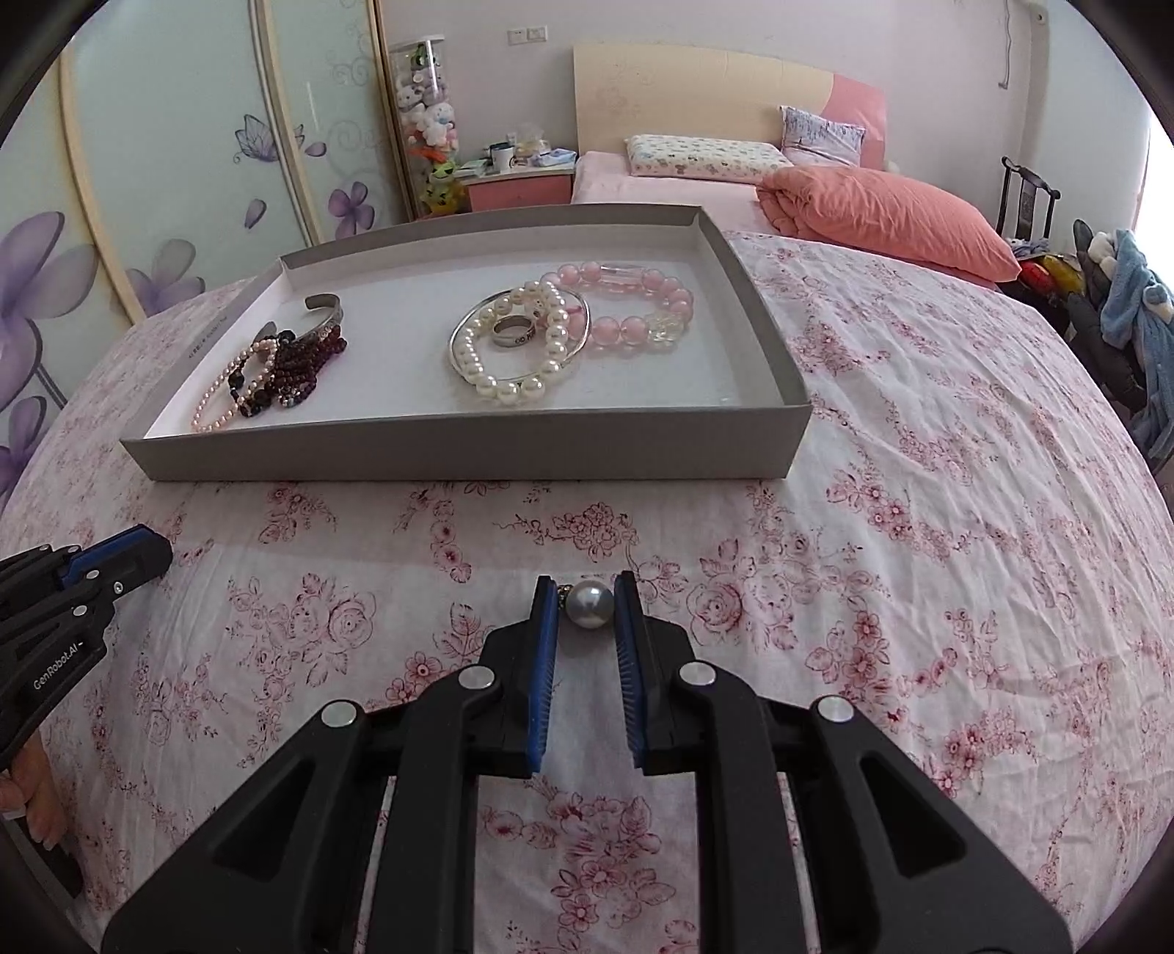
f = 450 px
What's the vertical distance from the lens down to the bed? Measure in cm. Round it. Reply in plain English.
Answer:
It's 12 cm up.
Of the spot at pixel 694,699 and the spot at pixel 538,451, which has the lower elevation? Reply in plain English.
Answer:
The spot at pixel 538,451 is lower.
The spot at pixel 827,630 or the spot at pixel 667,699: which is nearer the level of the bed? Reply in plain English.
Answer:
The spot at pixel 827,630 is lower.
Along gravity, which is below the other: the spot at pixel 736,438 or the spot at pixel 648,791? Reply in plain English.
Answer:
The spot at pixel 648,791 is lower.
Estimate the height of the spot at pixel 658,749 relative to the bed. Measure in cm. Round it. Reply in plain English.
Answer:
Its height is 5 cm.
